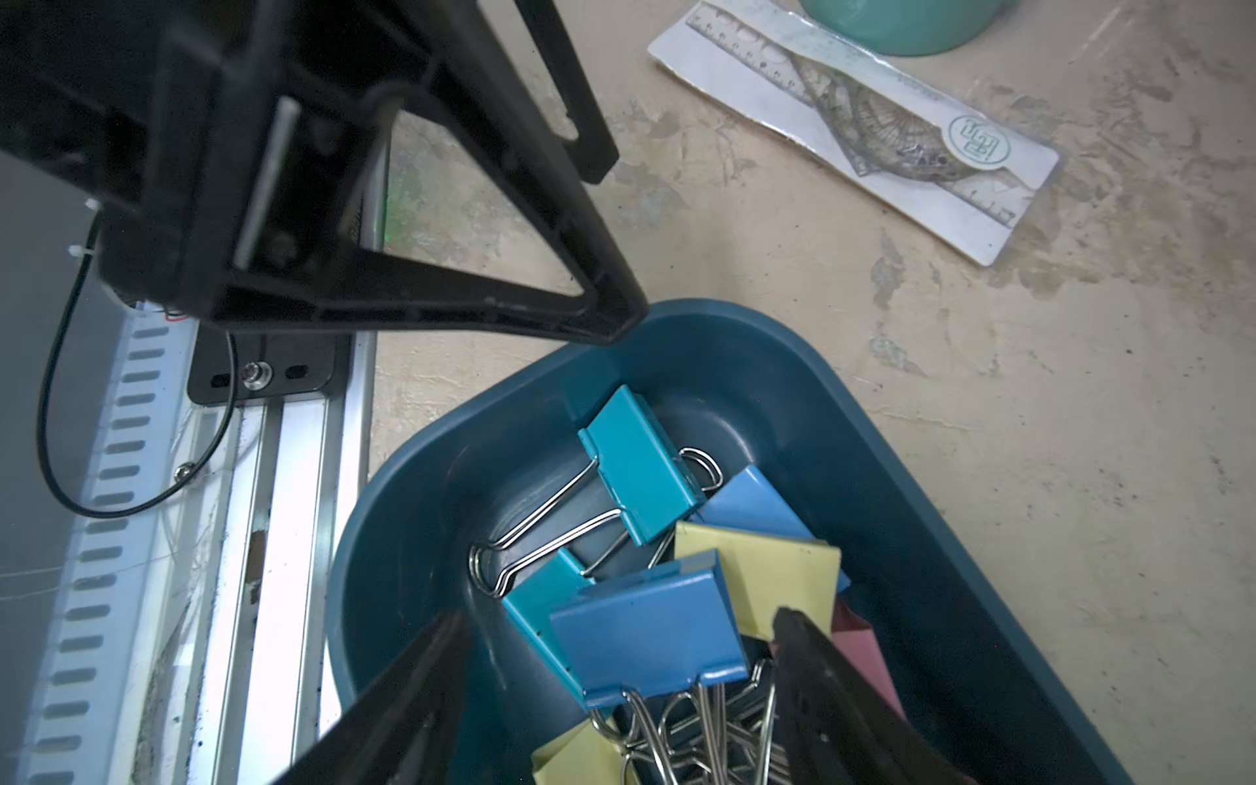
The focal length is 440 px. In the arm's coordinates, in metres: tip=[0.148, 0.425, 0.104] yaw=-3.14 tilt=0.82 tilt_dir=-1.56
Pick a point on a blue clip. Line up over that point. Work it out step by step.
Blue clip: at (646, 638)
Where the gripper would land: (624, 619)
Error right in the picture ≈ 0.006 m
Error up in the picture ≈ -0.005 m
Picture right, in the arm's axes = (cos(yaw), sin(yaw)) = (cos(-3.14), sin(-3.14)) = (-1.000, -0.002)
Picture up, in the arm's axes = (-sin(yaw), cos(yaw)) = (0.002, -1.000)
Move = error right × picture right + error up × picture up = 0.006 × (-1.000, -0.002) + (-0.005) × (0.002, -1.000) = (-0.006, 0.005) m
Target = tip + move = (0.148, 0.425) + (-0.006, 0.005) = (0.142, 0.430) m
Length of the move = √((-0.006)² + 0.005²) = 0.008 m
Lined up before moving (within 0.02 m)? 0.008 < 0.02, so yes
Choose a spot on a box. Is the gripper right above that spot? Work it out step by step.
Box: at (748, 354)
Where the gripper would land: (624, 619)
Error right in the picture ≈ 0.043 m
Error up in the picture ≈ 0.079 m
Picture right, in the arm's axes = (cos(yaw), sin(yaw)) = (cos(-3.14), sin(-3.14)) = (-1.000, -0.002)
Picture up, in the arm's axes = (-sin(yaw), cos(yaw)) = (0.002, -1.000)
Move = error right × picture right + error up × picture up = 0.043 × (-1.000, -0.002) + 0.079 × (0.002, -1.000) = (-0.043, -0.079) m
Target = tip + move = (0.148, 0.425) + (-0.043, -0.079) = (0.105, 0.346) m
Length of the move = √((-0.043)² + (-0.079)²) = 0.090 m
Lined up (within 0.02 m)? 0.090 ≥ 0.02, so no
